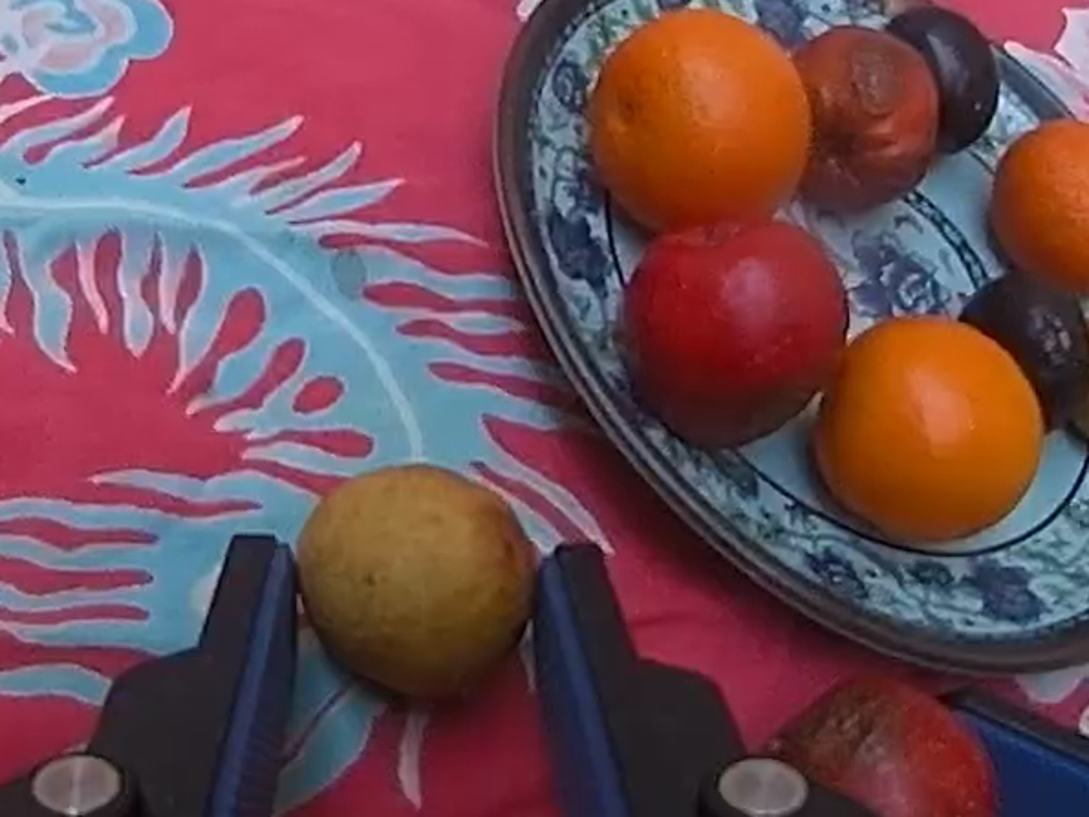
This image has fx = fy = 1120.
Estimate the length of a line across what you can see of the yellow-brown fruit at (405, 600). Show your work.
True size ≈ 2.6 cm
Endpoints: (374, 690), (451, 472)
Size in the image = √((451 − 374)² + (690 − 472)²) = 231 px
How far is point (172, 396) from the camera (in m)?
0.14
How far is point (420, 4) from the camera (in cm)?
20.0
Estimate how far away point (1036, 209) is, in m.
0.18
